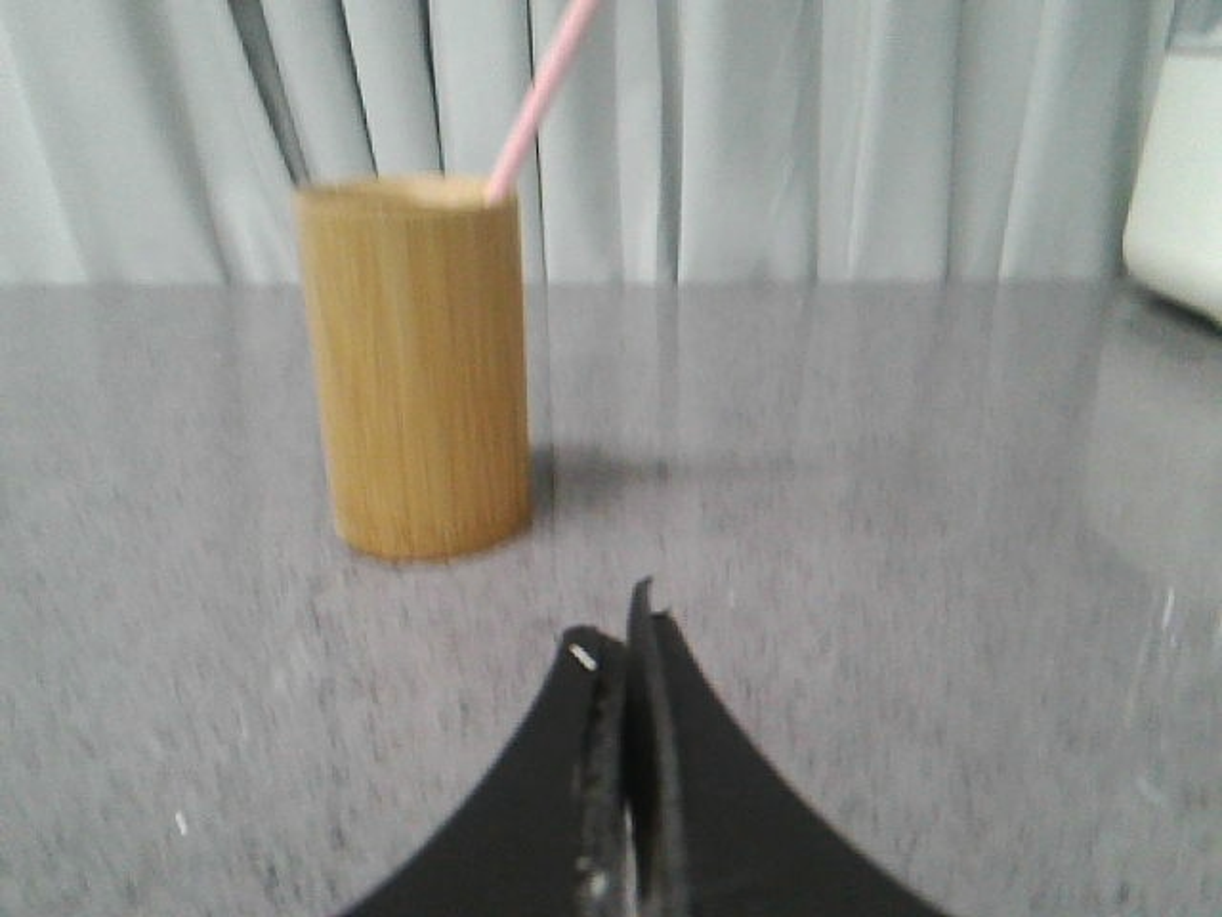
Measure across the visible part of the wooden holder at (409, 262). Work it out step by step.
Actual span ≈ 7.6 cm
Edges: (317, 376), (524, 358)
Span in pixels = √((524 - 317)² + (376 - 358)²) = 208 px
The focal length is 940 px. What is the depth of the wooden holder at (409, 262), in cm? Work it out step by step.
Depth = focal length · actual span / span in pixels = 940 · 7.6 / 208 = 34.3 cm
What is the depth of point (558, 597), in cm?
33.8
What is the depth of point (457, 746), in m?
0.267
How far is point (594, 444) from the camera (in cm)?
46.6
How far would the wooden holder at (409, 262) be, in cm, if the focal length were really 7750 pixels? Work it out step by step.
Depth = focal length · actual span / span in pixels = 7750 · 7.6 / 208 = 283.2 cm
